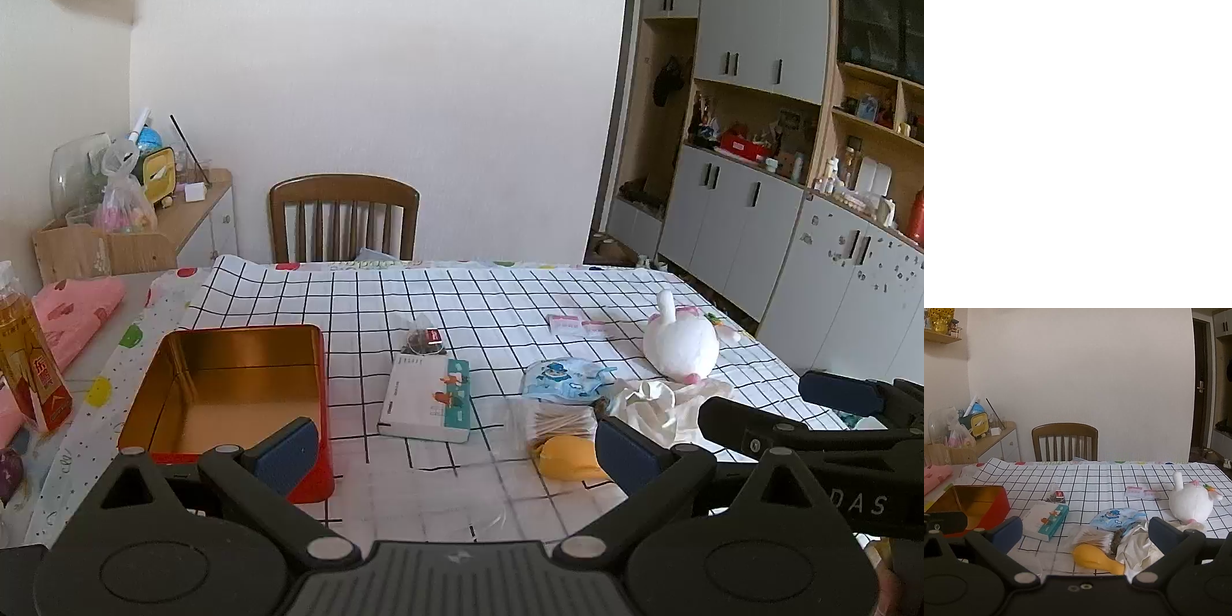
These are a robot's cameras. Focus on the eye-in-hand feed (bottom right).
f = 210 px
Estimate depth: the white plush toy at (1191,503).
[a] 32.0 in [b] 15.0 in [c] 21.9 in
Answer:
[b]
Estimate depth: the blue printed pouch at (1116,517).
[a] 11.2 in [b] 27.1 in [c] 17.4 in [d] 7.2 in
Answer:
[c]
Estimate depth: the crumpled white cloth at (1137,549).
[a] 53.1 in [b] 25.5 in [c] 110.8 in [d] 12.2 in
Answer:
[d]
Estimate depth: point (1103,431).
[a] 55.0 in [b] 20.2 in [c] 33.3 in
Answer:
[a]
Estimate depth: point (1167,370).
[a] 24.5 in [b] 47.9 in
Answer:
[b]
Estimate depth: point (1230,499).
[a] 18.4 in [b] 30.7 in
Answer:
[a]
